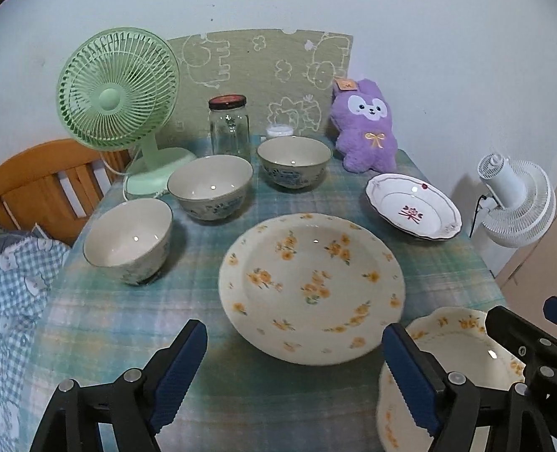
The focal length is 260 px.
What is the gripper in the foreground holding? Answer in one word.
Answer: Nothing
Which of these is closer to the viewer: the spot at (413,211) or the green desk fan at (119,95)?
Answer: green desk fan
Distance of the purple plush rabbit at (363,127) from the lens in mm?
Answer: 468
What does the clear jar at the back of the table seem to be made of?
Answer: It seems to be made of glass.
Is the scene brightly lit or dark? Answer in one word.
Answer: Bright
